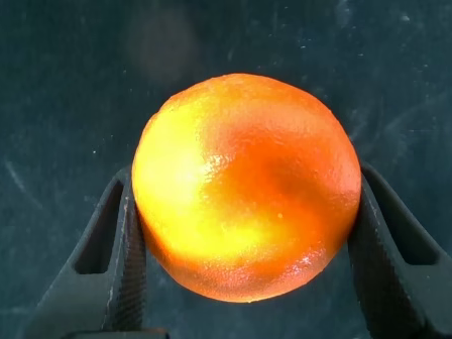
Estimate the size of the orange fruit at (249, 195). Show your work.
Actual span ≈ 6.5 cm
Edge pixels: (221, 77), (274, 295)
Span in the image = √((274 − 221)² + (295 − 77)²) = 224 px
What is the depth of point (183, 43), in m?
0.15
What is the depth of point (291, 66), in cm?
16.5
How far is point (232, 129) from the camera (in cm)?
8.1
